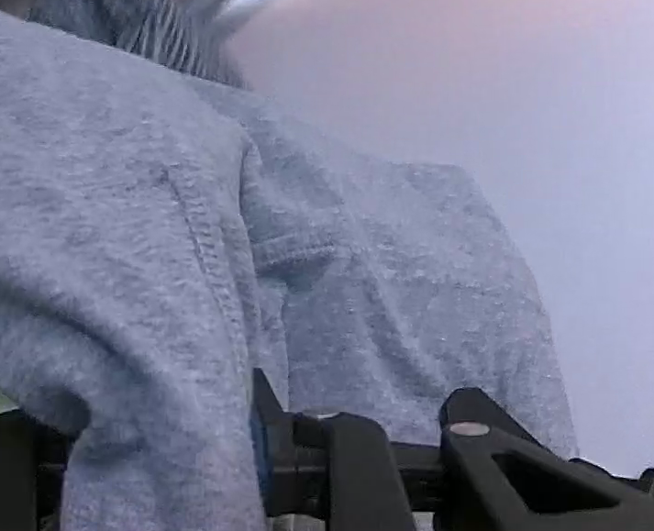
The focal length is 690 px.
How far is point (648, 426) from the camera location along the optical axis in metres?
0.543

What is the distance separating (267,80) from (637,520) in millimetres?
679

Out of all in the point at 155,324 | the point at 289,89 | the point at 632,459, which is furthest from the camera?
the point at 289,89

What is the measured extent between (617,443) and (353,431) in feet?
1.754

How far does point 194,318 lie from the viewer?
0.092m

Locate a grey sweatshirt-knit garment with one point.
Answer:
(112, 211)

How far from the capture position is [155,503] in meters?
0.083

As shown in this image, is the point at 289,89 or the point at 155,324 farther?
the point at 289,89

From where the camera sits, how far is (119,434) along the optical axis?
0.084 meters

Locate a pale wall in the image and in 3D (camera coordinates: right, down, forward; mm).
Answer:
(596, 27), at (265, -214, 595)

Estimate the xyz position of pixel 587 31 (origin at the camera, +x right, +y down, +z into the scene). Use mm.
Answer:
(255, -211, 598)

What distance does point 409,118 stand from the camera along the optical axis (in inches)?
25.47

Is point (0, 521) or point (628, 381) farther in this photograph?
point (628, 381)

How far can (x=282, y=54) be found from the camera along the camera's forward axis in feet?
2.308

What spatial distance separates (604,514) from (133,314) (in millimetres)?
64

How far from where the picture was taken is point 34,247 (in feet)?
0.273

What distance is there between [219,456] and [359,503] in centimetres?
1.9

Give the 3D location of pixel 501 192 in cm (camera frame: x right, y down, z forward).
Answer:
(15.9, -6.3, 61.0)

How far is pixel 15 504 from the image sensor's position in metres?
0.069
